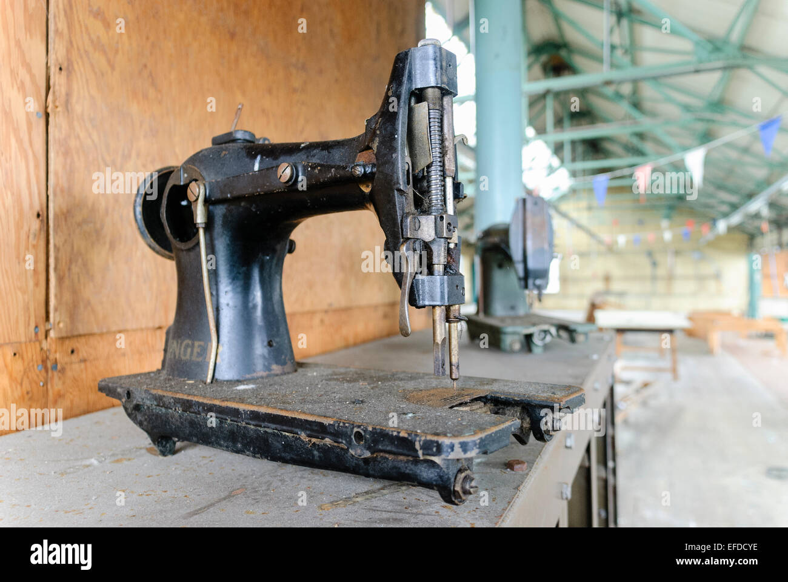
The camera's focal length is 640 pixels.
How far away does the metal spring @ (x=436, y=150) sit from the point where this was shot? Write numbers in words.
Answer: forty-eight centimetres
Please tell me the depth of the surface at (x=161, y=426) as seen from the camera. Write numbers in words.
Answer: fifty-two centimetres
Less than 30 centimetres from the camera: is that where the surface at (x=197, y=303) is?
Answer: no
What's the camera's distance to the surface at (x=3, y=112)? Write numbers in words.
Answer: sixty-one centimetres
